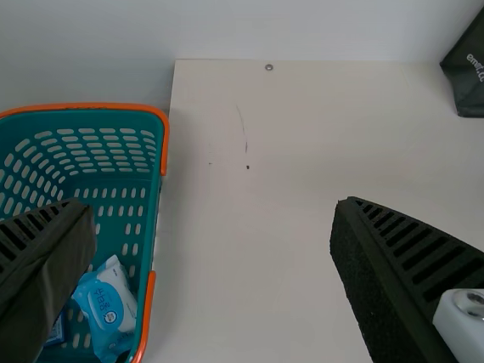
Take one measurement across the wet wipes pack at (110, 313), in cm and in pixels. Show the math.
Actual size ≈ 13.0 cm
Endpoints: (93, 271), (125, 350)
Size in pixels = √((125 − 93)² + (350 − 271)²) = 85 px
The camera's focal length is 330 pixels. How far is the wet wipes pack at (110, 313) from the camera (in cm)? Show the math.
Distance from the camera = focal length × actual size / size in pixels = 330 × 13.0 / 85 = 50.5 cm
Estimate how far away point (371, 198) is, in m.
0.48
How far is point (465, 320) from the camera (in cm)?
6.0
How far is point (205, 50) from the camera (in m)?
0.58
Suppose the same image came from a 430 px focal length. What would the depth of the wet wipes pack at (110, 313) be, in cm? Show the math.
Distance from the camera = focal length × actual size / size in pixels = 430 × 13.0 / 85 = 65.8 cm
